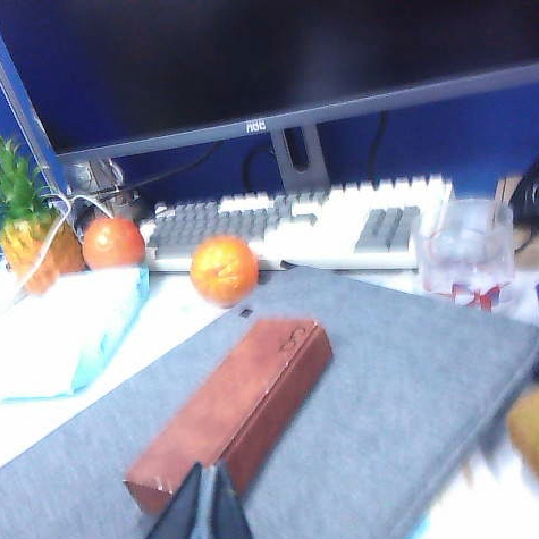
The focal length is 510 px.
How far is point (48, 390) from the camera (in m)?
0.497
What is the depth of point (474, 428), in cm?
30.8
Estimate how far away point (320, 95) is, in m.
0.524
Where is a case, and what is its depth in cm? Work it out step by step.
Location: (237, 409)
Edge pixels: (198, 389), (270, 451)
Size in the image = √((270 − 198)² + (451 − 389)²) = 95 px
Physical size ≈ 6.6 cm
Distance from the camera = focal length × physical size / size in the image = 510 × 6.6 / 95 = 35.4 cm
